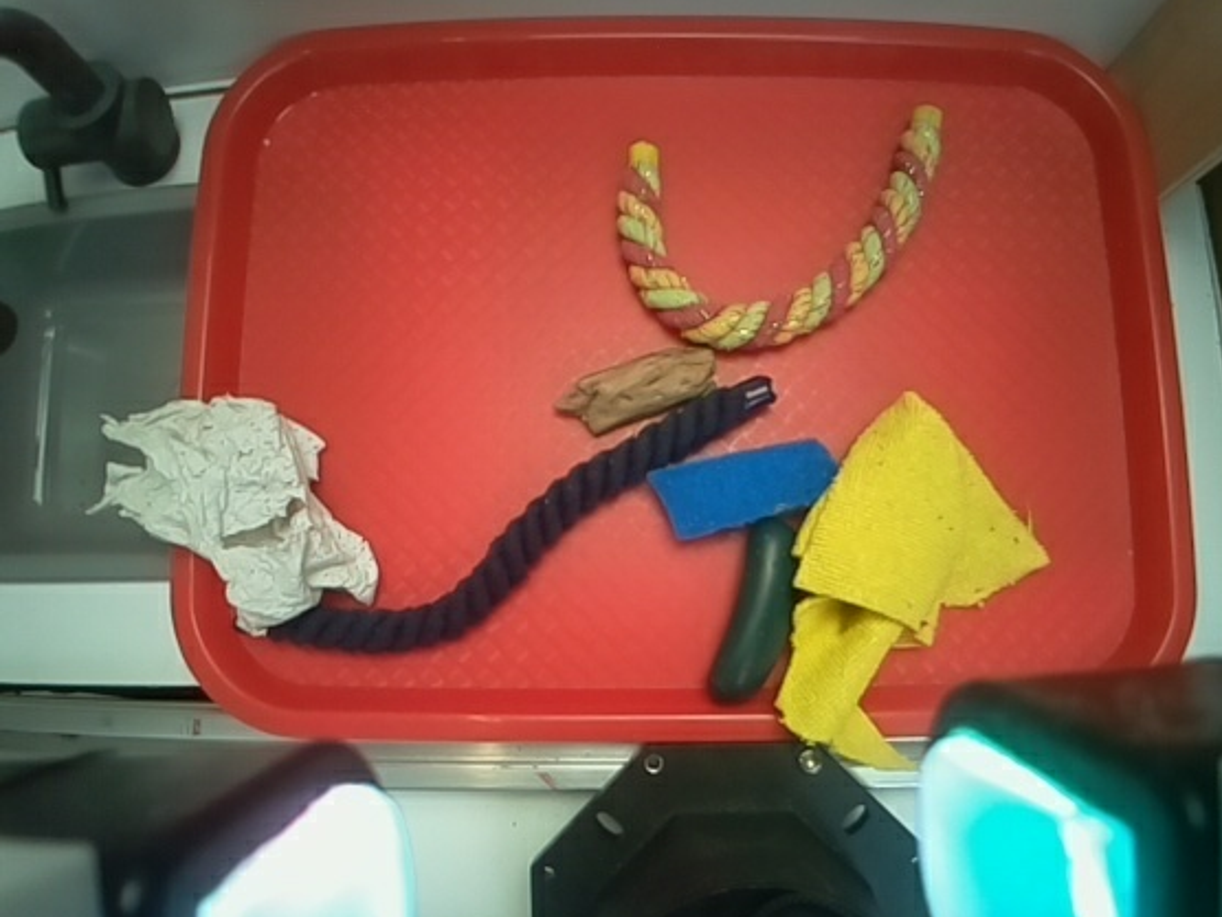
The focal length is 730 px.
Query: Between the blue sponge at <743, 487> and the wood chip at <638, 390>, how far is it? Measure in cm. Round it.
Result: approx 6 cm
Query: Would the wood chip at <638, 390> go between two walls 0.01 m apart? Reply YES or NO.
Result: NO
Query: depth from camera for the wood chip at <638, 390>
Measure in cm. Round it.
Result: It's roughly 29 cm from the lens.
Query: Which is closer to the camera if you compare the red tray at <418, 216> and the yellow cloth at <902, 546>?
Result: Going with the yellow cloth.
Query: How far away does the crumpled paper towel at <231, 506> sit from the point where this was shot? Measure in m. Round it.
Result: It's roughly 0.26 m from the lens.
